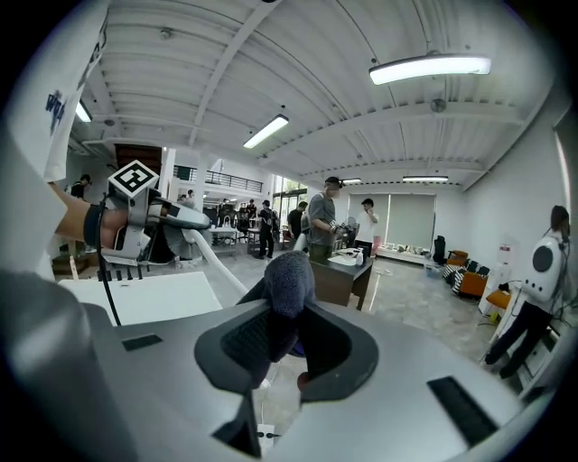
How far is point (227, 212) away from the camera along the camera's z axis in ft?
11.83

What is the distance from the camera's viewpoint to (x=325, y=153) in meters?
3.10

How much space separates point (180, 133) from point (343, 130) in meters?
3.28

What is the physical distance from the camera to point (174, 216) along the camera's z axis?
18.2 cm

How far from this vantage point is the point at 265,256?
3.88 meters

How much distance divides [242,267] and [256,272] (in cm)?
41.8

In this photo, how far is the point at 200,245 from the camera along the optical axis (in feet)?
0.65

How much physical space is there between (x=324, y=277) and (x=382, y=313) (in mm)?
1207

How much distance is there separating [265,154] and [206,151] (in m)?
1.45

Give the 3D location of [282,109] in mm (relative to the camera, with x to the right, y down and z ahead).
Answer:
(-113, -1938, 1725)

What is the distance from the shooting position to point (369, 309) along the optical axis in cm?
161.4

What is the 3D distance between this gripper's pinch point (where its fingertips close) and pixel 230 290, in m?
2.22

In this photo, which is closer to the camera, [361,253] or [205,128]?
[361,253]

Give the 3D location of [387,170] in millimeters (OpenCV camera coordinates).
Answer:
(2785, -1750, 3198)

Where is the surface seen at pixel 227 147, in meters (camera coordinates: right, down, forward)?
(-1.589, -2.178, 2.994)

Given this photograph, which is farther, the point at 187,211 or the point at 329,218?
the point at 329,218

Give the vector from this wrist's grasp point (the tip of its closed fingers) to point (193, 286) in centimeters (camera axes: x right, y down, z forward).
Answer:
(-76.4, 38.1, 82.5)

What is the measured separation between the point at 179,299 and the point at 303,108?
2.72 m

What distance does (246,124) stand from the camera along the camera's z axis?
2.10 metres

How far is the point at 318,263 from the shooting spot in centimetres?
124.4

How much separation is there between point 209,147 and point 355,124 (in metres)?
3.14

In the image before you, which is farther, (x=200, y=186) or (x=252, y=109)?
(x=200, y=186)

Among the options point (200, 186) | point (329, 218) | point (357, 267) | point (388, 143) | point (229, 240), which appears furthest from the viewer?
point (229, 240)

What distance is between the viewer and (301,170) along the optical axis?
444.9cm

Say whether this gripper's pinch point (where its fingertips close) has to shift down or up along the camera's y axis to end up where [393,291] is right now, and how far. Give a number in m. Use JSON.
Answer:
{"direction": "down", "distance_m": 1.036}

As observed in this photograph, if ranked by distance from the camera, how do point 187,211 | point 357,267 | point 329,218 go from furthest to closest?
point 329,218
point 357,267
point 187,211

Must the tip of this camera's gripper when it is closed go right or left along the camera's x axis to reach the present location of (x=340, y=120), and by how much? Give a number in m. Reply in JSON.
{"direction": "right", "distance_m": 0.844}
